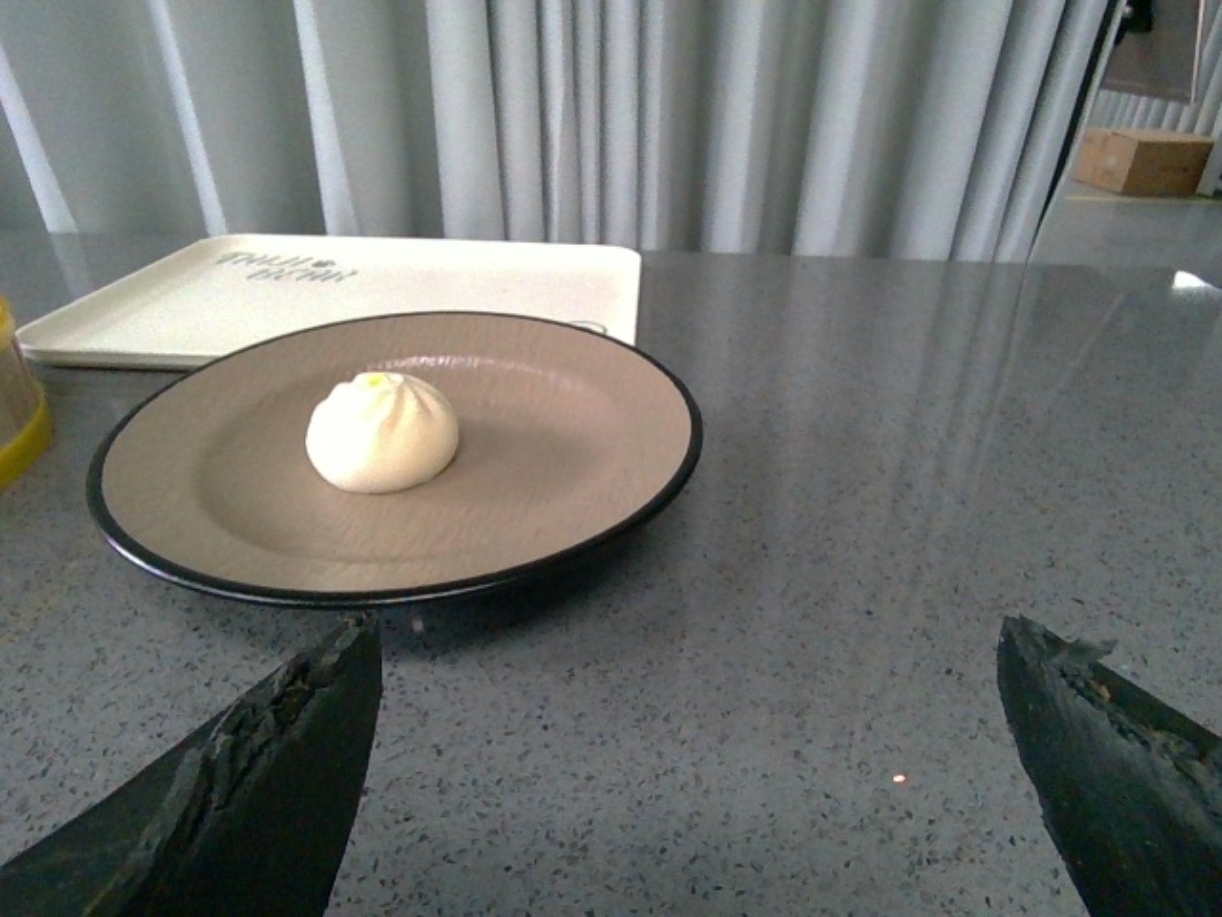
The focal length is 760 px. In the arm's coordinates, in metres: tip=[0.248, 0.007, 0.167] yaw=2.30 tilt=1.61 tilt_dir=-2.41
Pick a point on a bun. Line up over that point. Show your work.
Bun: pixel (384, 432)
Going straight down, the gripper lands: below the picture
Offset right in the picture: about -0.097 m
Offset up in the picture: about 0.184 m
Picture right, in the arm's axes = (cos(yaw), sin(yaw)) = (cos(2.30), sin(2.30)) = (-0.666, 0.746)
Picture up, in the arm's axes = (-sin(yaw), cos(yaw)) = (-0.746, -0.666)
Move = offset right * picture right + offset up * picture up = -0.097 * (-0.666, 0.746) + 0.184 * (-0.746, -0.666) = (-0.073, -0.195) m
New position = tip + move = (0.248, 0.007) + (-0.073, -0.195) = (0.175, -0.188) m
Length of the move = sqrt((-0.073)^2 + (-0.195)^2) = 0.208 m
Lined up before moving (within 0.02 m)? 0.208 >= 0.02, so no
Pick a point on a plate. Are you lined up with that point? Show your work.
Plate: pixel (556, 480)
Going straight down, the gripper lands: below the picture
Offset right in the picture: about -0.034 m
Offset up in the picture: about 0.196 m
Picture right, in the arm's axes = (cos(yaw), sin(yaw)) = (cos(2.30), sin(2.30)) = (-0.666, 0.746)
Picture up, in the arm's axes = (-sin(yaw), cos(yaw)) = (-0.746, -0.666)
Move = offset right * picture right + offset up * picture up = -0.034 * (-0.666, 0.746) + 0.196 * (-0.746, -0.666) = (-0.124, -0.156) m
New position = tip + move = (0.248, 0.007) + (-0.124, -0.156) = (0.124, -0.149) m
Length of the move = sqrt((-0.124)^2 + (-0.156)^2) = 0.199 m
Lined up (within 0.02 m)? 0.199 >= 0.02, so no
